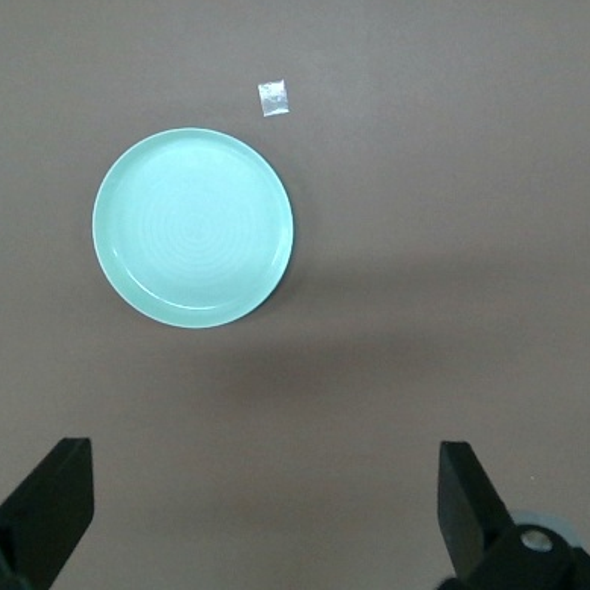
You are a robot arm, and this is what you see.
Straight-line range from the fingertips to the small pale scrap at (275, 99): 16 in.
